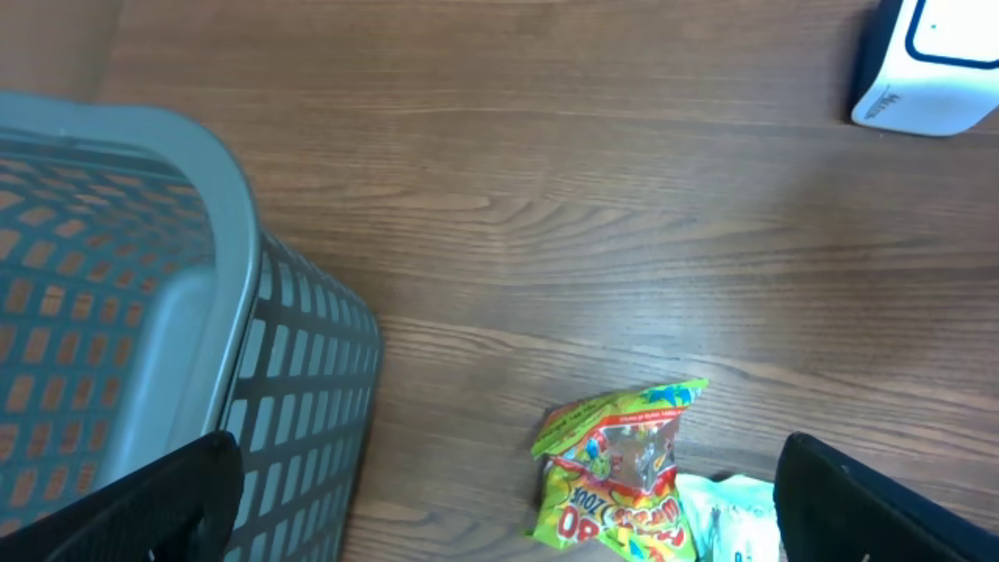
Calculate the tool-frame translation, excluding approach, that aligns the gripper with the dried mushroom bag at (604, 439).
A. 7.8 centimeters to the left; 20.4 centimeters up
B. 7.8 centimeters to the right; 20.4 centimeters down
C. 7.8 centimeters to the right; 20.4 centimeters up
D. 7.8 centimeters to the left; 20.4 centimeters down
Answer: B.
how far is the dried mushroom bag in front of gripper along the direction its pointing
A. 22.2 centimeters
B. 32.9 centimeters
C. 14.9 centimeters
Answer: A.
